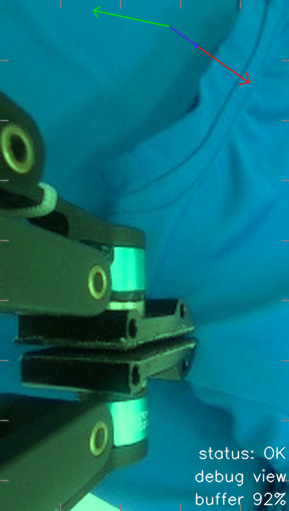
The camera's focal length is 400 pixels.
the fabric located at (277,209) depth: 18.1cm
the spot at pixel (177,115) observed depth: 18.4cm
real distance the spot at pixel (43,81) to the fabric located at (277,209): 11.0cm
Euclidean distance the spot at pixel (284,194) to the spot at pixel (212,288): 5.9cm
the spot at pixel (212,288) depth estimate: 16.1cm
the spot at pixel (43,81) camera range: 16.1cm
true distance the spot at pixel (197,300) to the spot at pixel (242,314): 1.8cm
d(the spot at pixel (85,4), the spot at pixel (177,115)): 5.9cm
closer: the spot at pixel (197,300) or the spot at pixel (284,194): the spot at pixel (197,300)
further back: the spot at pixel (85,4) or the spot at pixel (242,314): the spot at pixel (85,4)
